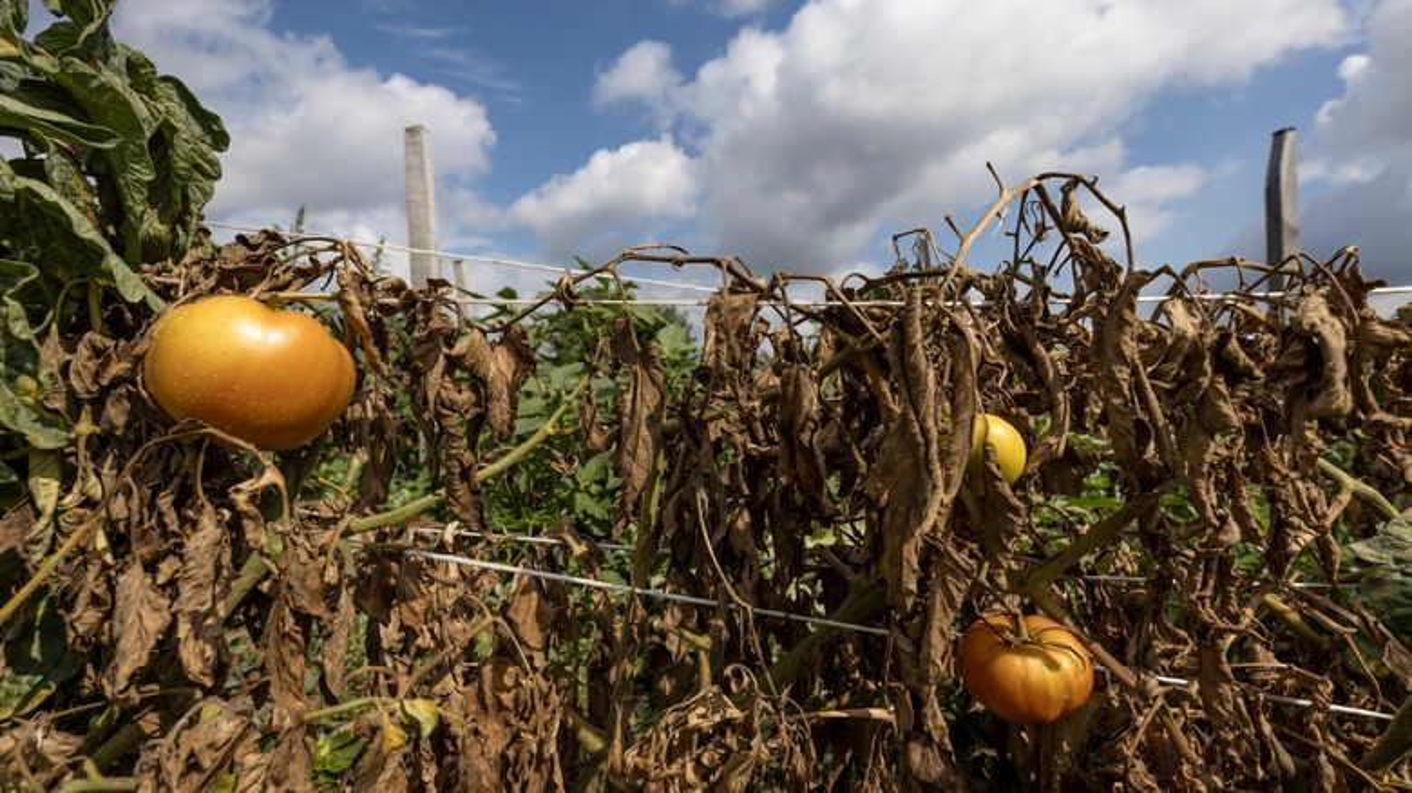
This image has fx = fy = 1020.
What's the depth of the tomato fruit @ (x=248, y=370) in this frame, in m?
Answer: 0.454 metres
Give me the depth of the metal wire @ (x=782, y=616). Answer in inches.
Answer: 21.8 inches
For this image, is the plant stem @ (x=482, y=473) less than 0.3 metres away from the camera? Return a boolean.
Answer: false
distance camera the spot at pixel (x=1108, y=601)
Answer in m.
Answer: 0.623 metres
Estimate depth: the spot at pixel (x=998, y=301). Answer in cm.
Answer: 49.8 centimetres
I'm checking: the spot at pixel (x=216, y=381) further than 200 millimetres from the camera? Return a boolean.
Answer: true
